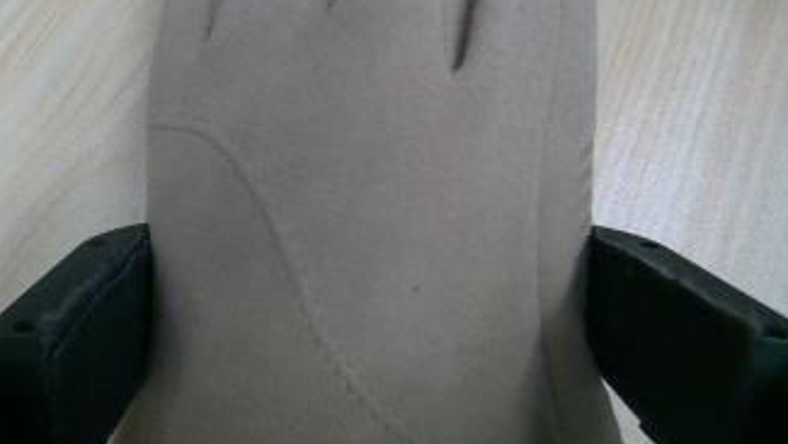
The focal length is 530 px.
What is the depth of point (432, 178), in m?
0.093
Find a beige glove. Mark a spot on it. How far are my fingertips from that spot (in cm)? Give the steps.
Where the fingertips would meet: pixel (362, 256), depth ≈ 11.4 cm
Beige glove: pixel (372, 382), depth ≈ 8.1 cm
Forward = object depth - fingertip depth = 8.1 - 11.4 = -3.3 cm
Right of the fingertips ≈ -0.1 cm
Down from the fingertips ≈ 1.7 cm
Straight-line distance = sqrt(forward^2 + right^2 + down^2) = sqrt((-3.3)^2 + (-0.1)^2 + 1.7^2) = 3.7 cm
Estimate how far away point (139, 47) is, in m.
0.124
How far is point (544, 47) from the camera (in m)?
0.104
